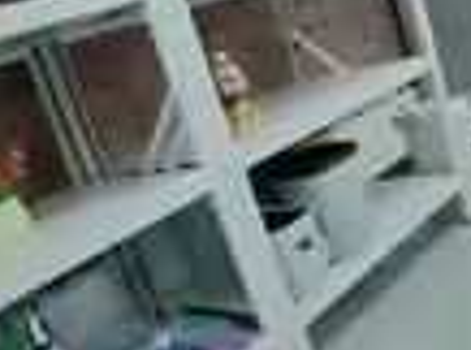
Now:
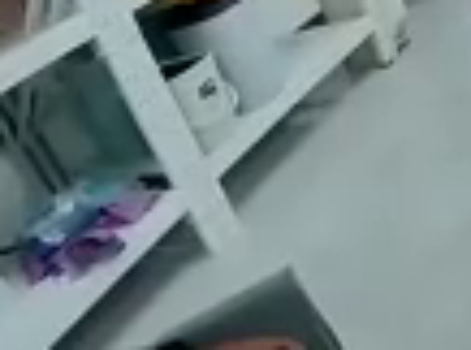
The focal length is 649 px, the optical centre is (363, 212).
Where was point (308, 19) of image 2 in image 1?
[396, 161]
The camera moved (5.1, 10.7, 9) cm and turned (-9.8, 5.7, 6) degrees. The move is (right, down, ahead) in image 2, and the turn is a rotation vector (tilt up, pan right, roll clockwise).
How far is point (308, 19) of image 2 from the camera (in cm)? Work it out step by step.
Match in image 1: (396, 161)
Lens distortion: too large to triangulate
Depth ≈ 267.2 cm
